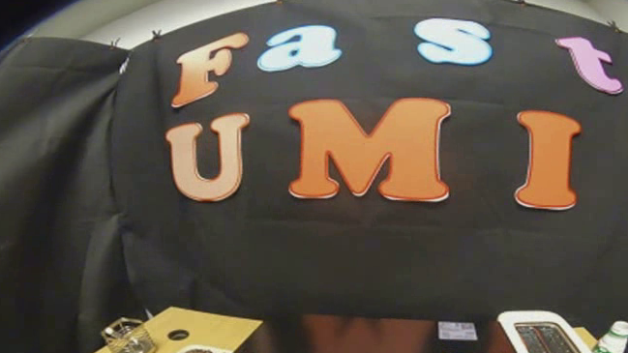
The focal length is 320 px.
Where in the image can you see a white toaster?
(547, 350)

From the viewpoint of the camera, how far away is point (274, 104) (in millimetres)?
920

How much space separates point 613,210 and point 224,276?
1.26 metres

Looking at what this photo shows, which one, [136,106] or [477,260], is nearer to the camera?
[477,260]

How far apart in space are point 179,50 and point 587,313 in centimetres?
175.4

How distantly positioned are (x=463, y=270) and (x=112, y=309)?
1277 millimetres

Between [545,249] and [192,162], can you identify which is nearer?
[545,249]

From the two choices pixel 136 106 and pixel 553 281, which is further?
pixel 136 106

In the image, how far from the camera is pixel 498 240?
72.0 centimetres

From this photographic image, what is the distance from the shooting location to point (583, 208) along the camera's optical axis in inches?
25.45

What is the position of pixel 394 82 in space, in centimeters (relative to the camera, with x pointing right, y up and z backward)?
(20.3, 30.4, -81.5)

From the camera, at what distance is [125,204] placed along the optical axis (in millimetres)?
1112

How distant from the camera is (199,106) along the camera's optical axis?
1.01m

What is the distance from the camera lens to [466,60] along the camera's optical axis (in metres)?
0.76

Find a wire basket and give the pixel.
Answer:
[129, 340]

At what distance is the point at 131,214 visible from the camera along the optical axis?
110.5 centimetres

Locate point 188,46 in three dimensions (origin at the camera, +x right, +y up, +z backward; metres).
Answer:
(-0.481, 0.598, -1.047)

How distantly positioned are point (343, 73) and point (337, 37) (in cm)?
15.3

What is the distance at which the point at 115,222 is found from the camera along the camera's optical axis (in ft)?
3.56
